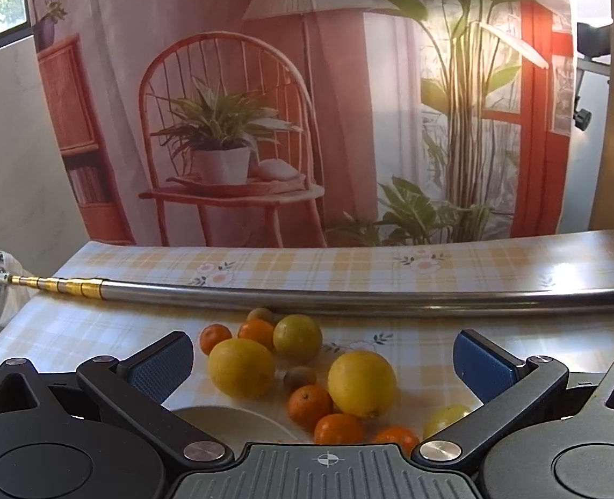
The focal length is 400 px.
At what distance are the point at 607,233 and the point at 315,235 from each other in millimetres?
592

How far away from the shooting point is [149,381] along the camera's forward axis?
103mm

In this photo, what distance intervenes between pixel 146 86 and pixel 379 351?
0.744 meters

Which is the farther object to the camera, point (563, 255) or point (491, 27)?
point (491, 27)

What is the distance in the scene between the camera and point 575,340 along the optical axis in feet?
1.101

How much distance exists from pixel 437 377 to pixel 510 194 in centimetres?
50.5

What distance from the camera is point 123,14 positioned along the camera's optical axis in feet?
2.303

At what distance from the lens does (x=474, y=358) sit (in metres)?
0.115

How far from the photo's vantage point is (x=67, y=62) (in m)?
0.790

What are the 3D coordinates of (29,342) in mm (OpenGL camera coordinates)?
(-380, -129, -444)

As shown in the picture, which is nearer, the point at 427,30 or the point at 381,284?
the point at 381,284

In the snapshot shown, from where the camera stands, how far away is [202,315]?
463mm

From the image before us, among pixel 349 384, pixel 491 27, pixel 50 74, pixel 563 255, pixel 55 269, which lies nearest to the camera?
pixel 349 384

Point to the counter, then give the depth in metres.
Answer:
(611,348), 0.314 metres

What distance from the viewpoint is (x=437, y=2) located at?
1.857 ft

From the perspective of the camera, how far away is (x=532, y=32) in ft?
1.775

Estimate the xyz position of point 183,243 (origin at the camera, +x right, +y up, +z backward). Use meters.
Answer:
(-0.317, 0.014, -1.006)

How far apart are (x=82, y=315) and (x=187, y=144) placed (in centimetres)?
48.4
